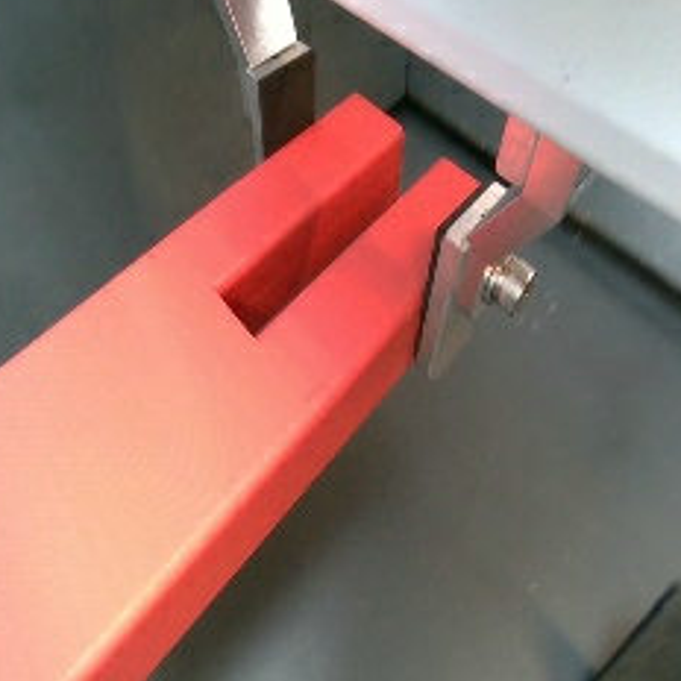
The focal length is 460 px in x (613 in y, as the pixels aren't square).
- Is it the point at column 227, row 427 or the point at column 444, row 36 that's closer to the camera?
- Between the point at column 227, row 427 and the point at column 444, row 36, the one more in the foreground is the point at column 444, row 36.
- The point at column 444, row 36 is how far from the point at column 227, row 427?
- A straight line from the point at column 227, row 427 to the point at column 444, row 36 would be 7.4 centimetres long.
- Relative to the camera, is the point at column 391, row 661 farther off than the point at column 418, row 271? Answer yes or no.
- Yes.
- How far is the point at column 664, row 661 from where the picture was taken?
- From the lens, the point at column 664, row 661 is about 12.9 centimetres away.
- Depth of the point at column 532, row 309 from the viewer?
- From the viewpoint of this photo, the point at column 532, row 309 is 22.3 centimetres away.
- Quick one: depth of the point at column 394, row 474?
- From the lens, the point at column 394, row 474 is about 18.2 centimetres away.
